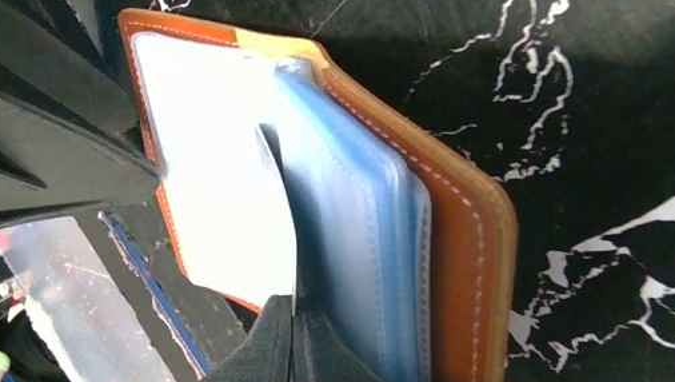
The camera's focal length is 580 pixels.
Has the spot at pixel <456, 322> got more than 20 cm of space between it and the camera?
Nope
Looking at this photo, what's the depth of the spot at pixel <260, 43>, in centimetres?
Roughly 14.3 cm
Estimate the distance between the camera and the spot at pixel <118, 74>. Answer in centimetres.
Roughly 21.1 cm
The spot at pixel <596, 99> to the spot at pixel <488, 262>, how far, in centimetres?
Roughly 3.1 cm
